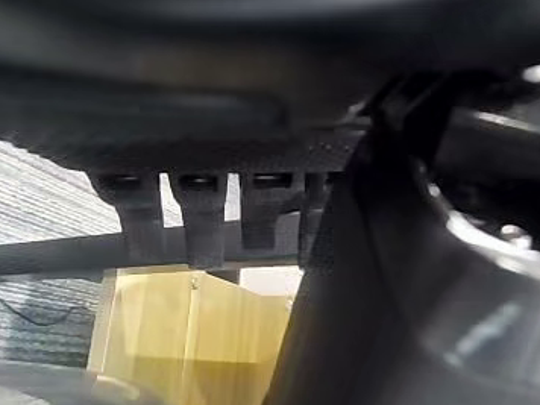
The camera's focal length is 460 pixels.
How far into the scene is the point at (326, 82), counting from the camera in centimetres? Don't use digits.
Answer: six centimetres
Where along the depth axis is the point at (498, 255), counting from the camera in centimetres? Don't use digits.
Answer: five centimetres
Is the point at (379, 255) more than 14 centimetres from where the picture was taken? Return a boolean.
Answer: false
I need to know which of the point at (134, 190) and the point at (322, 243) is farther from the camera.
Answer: the point at (134, 190)
